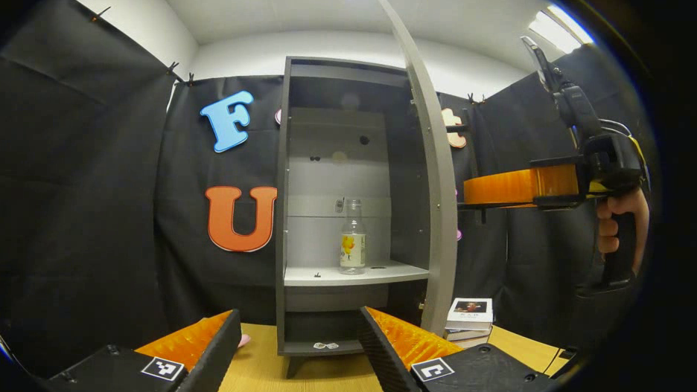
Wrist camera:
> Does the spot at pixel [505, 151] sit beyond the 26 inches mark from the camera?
Yes
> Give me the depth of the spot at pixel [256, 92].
35.7 inches
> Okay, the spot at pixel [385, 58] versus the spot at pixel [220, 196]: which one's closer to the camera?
The spot at pixel [220, 196]
